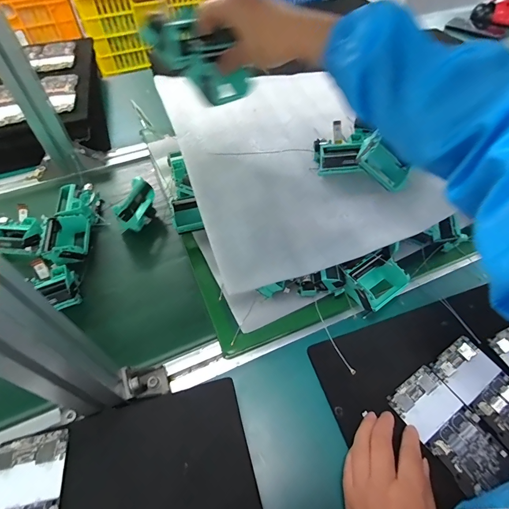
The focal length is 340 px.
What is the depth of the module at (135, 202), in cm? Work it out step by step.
Opposite edges: (152, 187), (122, 228)
Physical span ~ 8.0 cm
Span in pixels = sqrt((152 - 122)**2 + (228 - 187)**2) = 51 px
Distance = focal length * physical span / span in pixels = 340 * 8.0 / 51 = 53.3 cm
